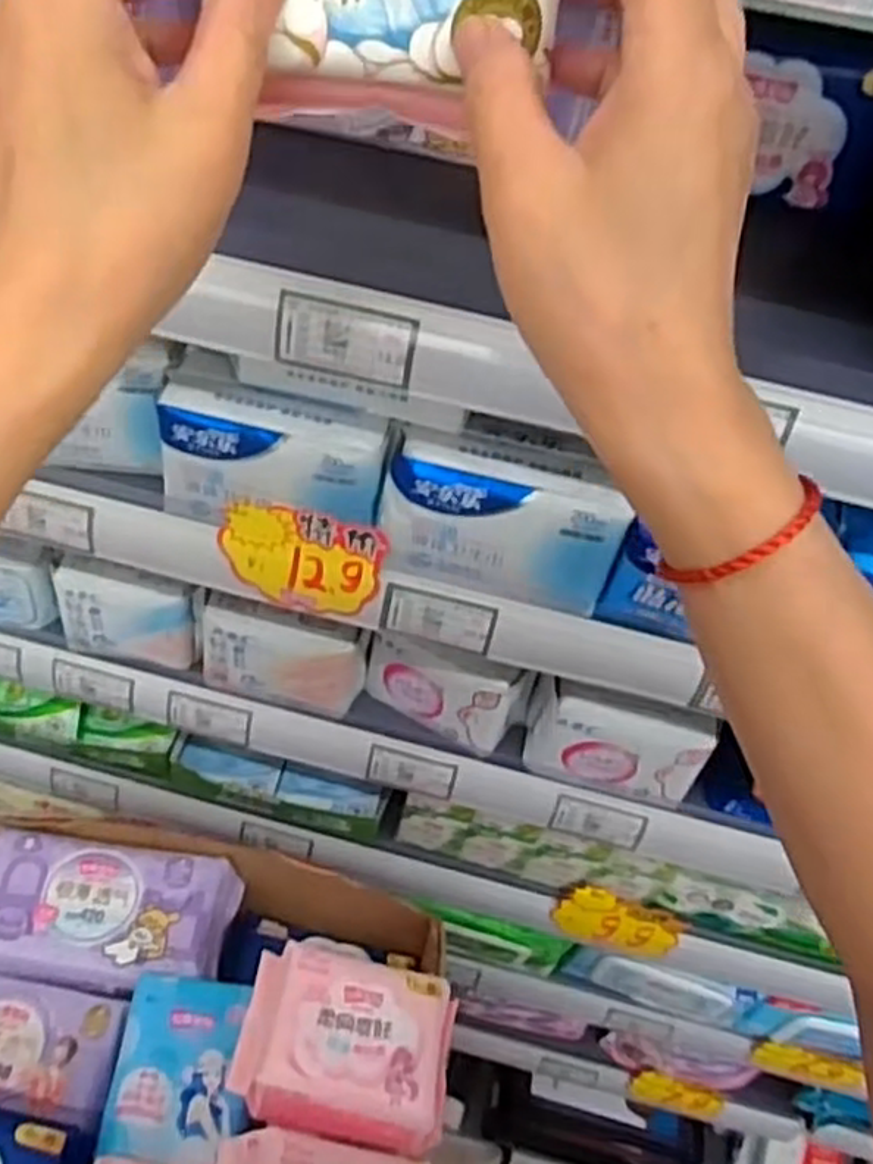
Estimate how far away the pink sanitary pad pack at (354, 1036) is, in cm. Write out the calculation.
Edges: (243, 1020), (447, 1066)
Actual size ≈ 12.5 cm
Apparent size = sqrt((447 - 243)^2 + (1066 - 1020)^2) = 209 px
Focal length ≈ 960 px
Depth = focal length * actual size / apparent size = 960 * 12.5 / 209 = 57.4 cm
